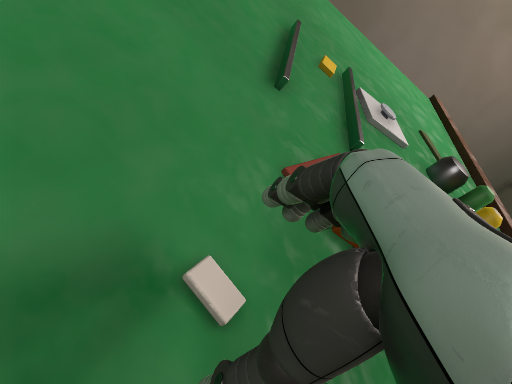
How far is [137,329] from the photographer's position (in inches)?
7.30

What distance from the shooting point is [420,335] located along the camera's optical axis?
0.236 ft

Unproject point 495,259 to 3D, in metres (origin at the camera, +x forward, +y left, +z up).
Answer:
(0.073, -0.050, -0.014)

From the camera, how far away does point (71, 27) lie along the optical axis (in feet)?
0.965

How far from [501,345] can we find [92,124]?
255 millimetres

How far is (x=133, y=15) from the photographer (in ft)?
1.207

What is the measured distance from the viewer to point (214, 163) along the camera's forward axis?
1.012 feet

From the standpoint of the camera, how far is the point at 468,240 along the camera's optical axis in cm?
8.0

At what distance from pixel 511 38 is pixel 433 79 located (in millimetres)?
475

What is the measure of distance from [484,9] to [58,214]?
105.83 inches

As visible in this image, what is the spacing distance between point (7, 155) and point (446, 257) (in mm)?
219

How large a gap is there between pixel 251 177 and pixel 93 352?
0.661ft

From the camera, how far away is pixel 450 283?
2.87 inches

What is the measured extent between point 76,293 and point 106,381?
45mm

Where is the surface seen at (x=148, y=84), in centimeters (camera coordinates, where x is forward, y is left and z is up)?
(31.5, 9.7, 9.7)

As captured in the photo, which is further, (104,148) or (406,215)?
(104,148)

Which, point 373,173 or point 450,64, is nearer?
point 373,173

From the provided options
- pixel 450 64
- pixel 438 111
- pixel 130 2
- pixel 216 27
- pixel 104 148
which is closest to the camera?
pixel 104 148

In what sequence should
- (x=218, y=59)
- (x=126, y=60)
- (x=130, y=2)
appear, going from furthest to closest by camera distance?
(x=218, y=59), (x=130, y=2), (x=126, y=60)

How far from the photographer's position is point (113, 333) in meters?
0.177

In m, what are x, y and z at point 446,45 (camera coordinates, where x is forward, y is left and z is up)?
(2.281, -1.239, 0.953)

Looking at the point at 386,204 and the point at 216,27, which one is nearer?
the point at 386,204

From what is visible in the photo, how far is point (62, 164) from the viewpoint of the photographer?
0.703ft
